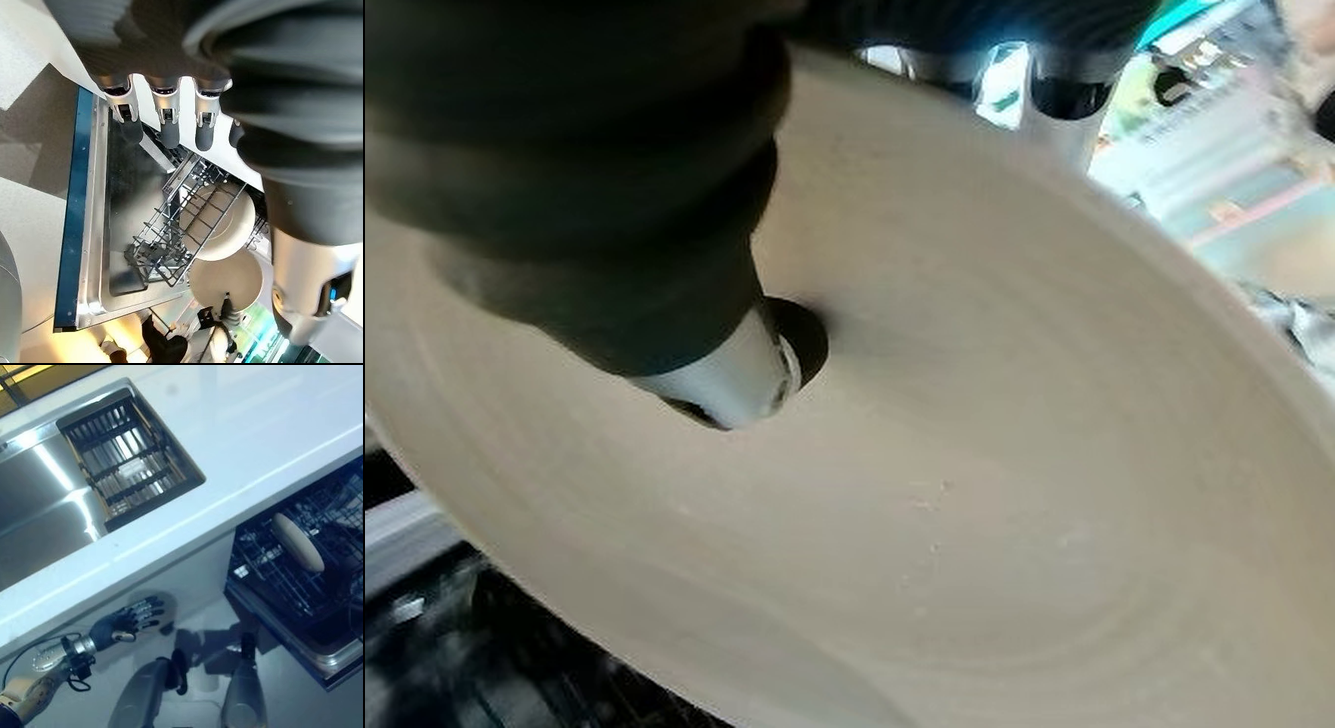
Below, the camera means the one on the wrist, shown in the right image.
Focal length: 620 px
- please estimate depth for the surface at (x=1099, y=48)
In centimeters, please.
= 9.1
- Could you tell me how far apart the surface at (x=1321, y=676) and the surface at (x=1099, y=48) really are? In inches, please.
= 4.0
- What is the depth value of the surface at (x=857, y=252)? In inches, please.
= 3.9
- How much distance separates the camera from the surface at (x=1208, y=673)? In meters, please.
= 0.116
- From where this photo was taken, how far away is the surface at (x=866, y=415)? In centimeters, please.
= 13.0
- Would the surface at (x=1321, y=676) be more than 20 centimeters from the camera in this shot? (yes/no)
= no
